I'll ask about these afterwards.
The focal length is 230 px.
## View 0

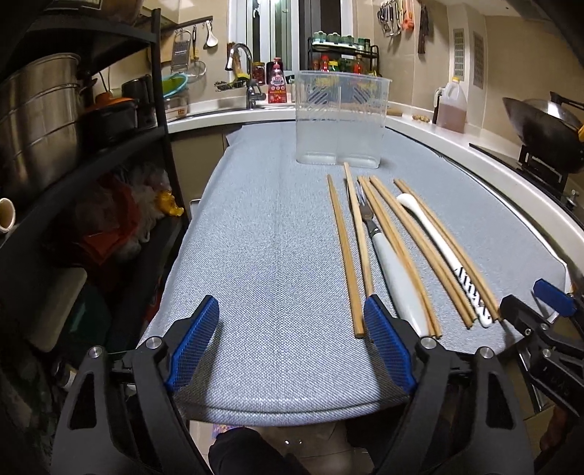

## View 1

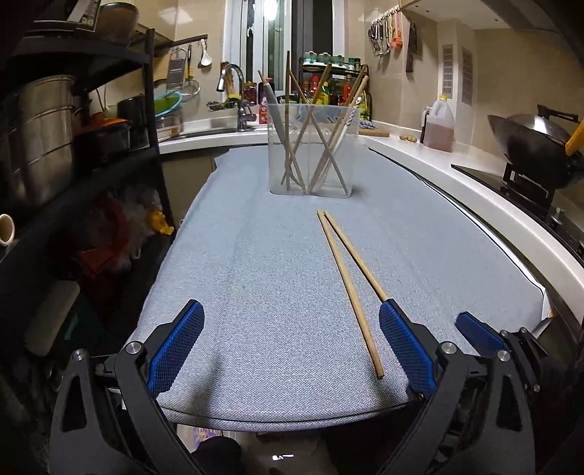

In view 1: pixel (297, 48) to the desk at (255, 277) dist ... 1.500 m
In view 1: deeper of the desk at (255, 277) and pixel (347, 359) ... the desk at (255, 277)
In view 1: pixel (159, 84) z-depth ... 0.974 m
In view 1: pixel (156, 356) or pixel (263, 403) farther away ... pixel (263, 403)
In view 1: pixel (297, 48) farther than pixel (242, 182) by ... 0.614 m
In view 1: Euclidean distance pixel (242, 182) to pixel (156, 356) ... 0.407 m
